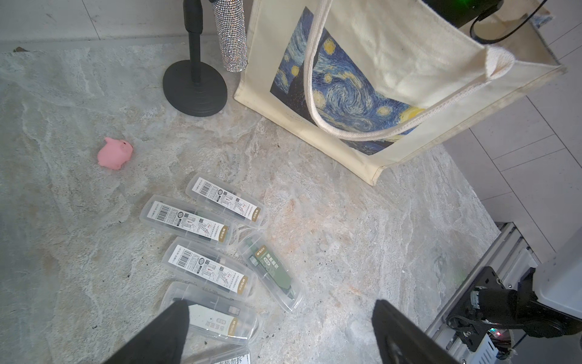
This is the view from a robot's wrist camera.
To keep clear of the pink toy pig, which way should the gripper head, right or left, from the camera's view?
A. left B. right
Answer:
B.
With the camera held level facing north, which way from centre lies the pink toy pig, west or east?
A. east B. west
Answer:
B.
